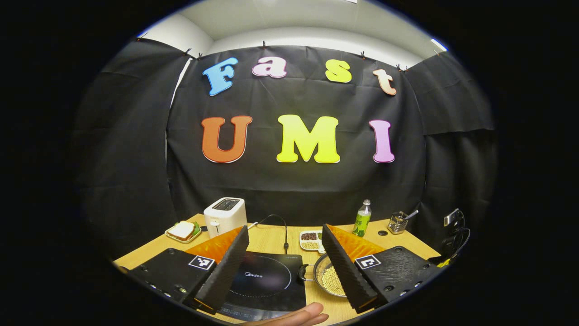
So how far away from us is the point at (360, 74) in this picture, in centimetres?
It's 69.2 centimetres away.
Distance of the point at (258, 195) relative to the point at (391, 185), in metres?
I get 0.762 metres.
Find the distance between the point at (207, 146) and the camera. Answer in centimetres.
70.5 centimetres or so.
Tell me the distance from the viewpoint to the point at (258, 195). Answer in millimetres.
I'd estimate 717 millimetres.
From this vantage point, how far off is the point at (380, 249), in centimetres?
7.6 centimetres, roughly.
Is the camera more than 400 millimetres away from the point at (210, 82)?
yes
